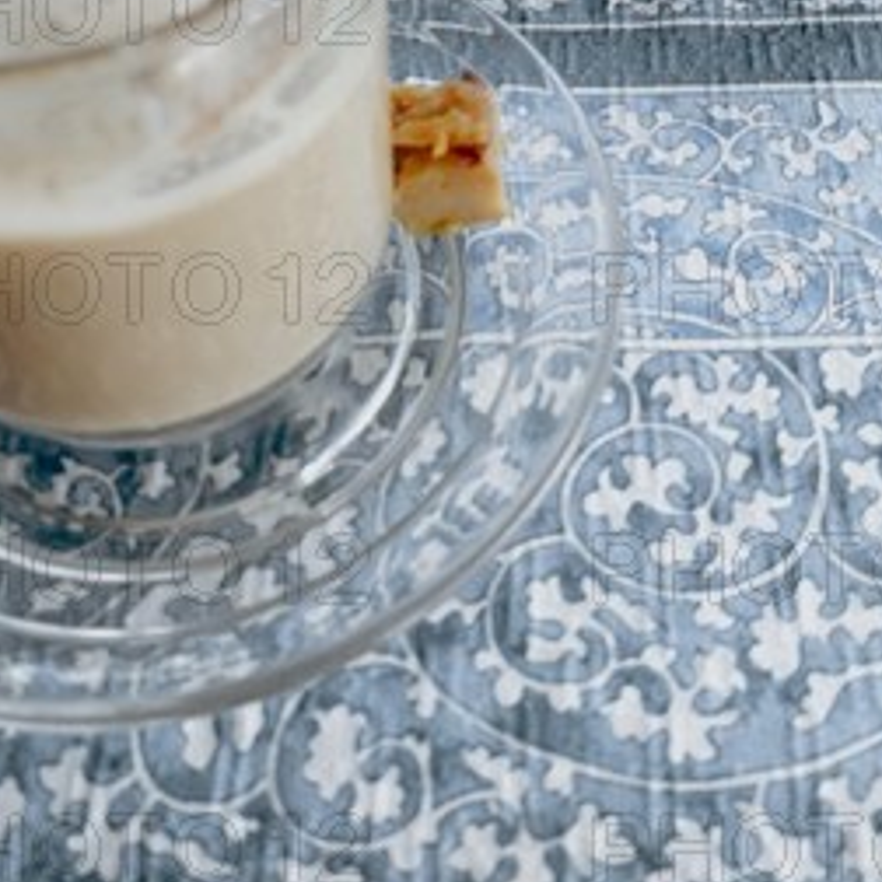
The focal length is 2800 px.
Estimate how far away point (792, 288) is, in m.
0.475
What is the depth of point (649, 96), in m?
0.511
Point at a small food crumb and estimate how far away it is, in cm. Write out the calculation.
Pixel: (446, 155)
Edges: (442, 82), (449, 232)
Span in the image = sqrt((449 - 442)^2 + (232 - 82)^2) = 150 px
Actual span: about 2.5 cm
Distance = focal length * actual span / span in the image = 2800 * 2.5 / 150 = 46.7 cm
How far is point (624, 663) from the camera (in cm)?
43.0
